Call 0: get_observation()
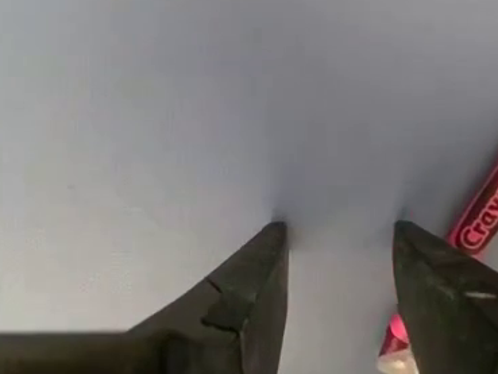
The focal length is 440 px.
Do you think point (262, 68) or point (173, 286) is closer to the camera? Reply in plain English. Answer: point (262, 68)
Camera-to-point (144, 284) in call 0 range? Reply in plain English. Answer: Looks like 12.2 cm.
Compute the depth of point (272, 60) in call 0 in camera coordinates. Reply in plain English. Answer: 9.0 cm, roughly.
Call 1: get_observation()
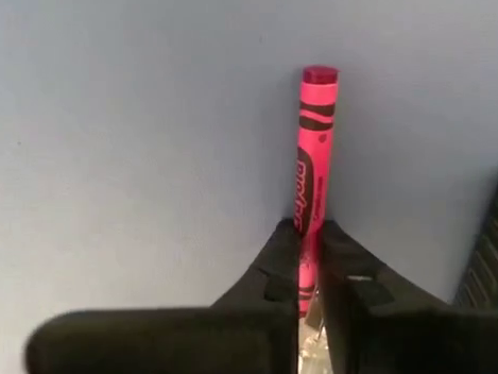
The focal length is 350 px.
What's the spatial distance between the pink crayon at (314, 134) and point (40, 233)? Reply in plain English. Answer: Close to 8.3 cm.
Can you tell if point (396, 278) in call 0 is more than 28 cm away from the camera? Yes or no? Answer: no
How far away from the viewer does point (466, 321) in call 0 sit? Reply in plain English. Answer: Roughly 6.8 cm.
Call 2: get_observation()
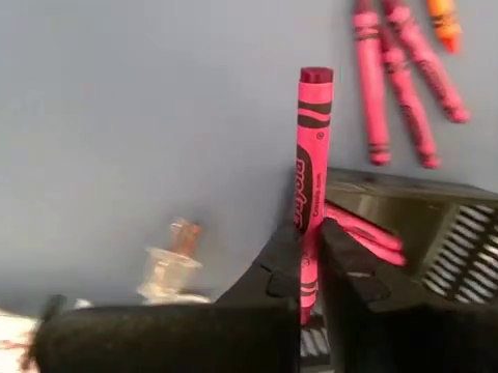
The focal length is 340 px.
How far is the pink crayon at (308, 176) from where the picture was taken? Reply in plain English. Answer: It's about 8.9 cm away.
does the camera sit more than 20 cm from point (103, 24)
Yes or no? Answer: no
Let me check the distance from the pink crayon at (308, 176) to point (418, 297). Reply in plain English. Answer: Just about 4.0 cm.
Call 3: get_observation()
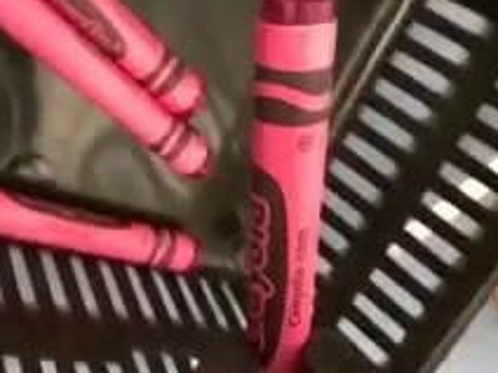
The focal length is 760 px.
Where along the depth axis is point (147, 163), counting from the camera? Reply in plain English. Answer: About 16.3 cm from the camera.
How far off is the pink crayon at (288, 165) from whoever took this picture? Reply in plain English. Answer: 8.6 cm or so.
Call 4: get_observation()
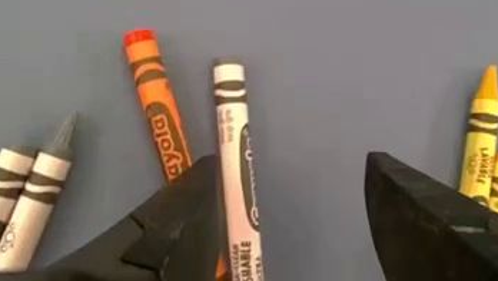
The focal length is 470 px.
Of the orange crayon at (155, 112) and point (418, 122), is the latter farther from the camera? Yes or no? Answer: yes
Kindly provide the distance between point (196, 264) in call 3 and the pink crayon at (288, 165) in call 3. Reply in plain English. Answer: Looks like 9.8 cm.
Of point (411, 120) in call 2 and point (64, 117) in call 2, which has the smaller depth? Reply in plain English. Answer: Pretty sure it's point (64, 117) in call 2.
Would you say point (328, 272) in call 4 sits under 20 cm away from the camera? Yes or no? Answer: yes
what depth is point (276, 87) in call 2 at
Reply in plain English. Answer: Roughly 15.9 cm.
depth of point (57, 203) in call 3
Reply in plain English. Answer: Estimated at 15.7 cm.
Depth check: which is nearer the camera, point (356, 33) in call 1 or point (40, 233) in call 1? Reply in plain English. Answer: Point (356, 33) in call 1 is nearer the lens.
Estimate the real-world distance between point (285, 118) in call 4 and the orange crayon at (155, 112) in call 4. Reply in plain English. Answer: The distance is about 3.9 cm.
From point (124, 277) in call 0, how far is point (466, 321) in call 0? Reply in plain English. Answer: 8.6 cm
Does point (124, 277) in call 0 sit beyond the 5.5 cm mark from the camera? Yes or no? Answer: yes
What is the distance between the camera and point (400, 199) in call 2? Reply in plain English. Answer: 20.5 cm.
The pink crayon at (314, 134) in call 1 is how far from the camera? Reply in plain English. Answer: It's about 8.1 cm away.
